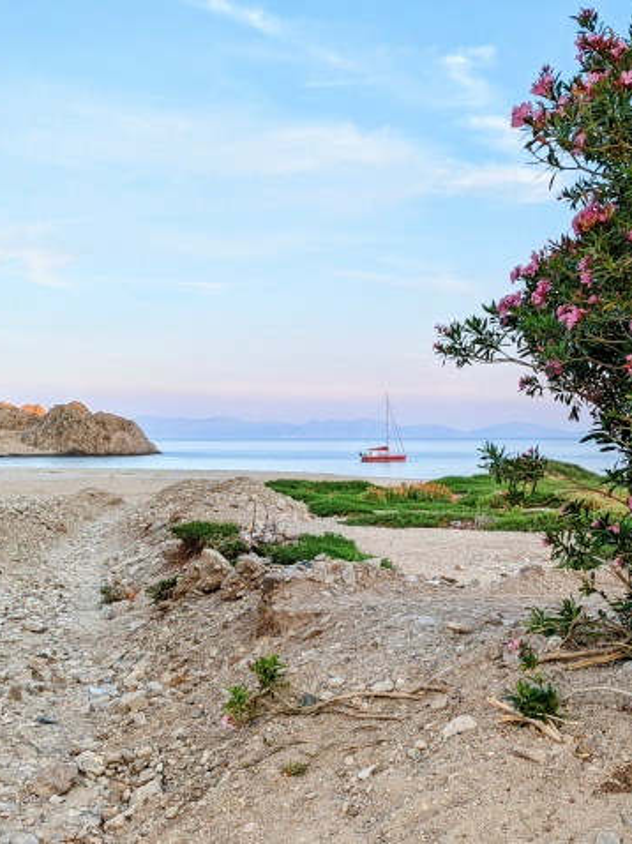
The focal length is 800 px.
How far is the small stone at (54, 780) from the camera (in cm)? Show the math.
Endpoints: (29, 785), (79, 777)
True size ≈ 37.1 cm
Apparent size = sqrt((79 - 29)^2 + (785 - 777)^2) = 51 px
Distance from the camera = focal length * true size / apparent size = 800 * 37.1 / 51 = 582.0 cm
